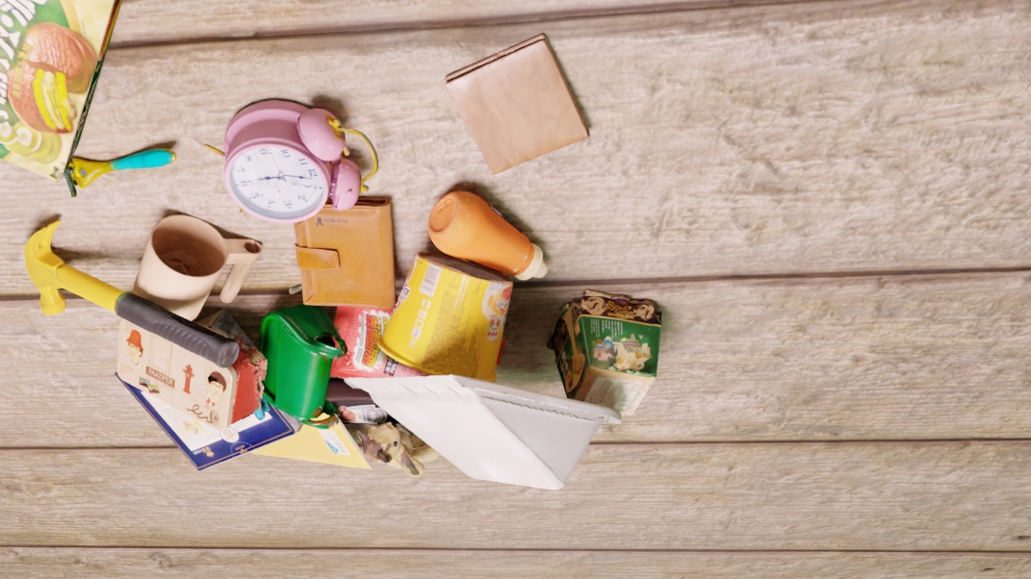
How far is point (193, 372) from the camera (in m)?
0.992
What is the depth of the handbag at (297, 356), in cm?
104.3
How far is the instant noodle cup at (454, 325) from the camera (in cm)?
95.2
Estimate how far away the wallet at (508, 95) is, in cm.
82.2
